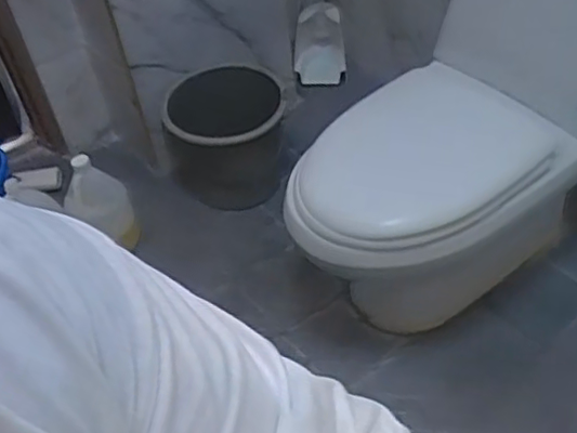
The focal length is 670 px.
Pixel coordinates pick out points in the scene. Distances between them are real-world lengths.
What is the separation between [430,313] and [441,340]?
0.253ft

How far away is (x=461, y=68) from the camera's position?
4.751ft

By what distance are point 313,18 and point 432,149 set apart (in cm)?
91.2

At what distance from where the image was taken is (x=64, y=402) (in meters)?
0.195

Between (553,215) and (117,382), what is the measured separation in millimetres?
1460

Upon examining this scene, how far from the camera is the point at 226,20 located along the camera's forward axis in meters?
1.777

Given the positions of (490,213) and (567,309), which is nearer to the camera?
(490,213)

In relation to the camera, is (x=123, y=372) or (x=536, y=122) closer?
(x=123, y=372)

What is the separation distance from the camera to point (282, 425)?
0.266m

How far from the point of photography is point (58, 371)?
0.648 ft

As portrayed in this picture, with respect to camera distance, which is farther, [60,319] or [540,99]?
[540,99]

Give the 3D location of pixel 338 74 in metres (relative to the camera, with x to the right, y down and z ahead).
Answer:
(0.164, -0.469, 2.203)

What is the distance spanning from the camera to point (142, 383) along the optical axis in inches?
8.78

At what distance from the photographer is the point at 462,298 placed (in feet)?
5.071

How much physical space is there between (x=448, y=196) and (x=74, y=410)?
1264mm

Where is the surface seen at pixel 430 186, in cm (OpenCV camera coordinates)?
(29.7, -6.2, 139.8)

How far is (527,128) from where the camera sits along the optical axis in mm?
1332

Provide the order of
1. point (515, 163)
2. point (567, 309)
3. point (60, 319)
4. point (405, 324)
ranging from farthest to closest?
point (405, 324) > point (567, 309) > point (515, 163) > point (60, 319)

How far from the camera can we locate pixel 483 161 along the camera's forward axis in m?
1.348

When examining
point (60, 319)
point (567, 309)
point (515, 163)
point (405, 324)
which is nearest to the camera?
point (60, 319)

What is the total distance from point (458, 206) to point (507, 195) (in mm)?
164

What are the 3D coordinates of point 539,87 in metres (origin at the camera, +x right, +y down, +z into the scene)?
(0.513, -0.264, 1.358)
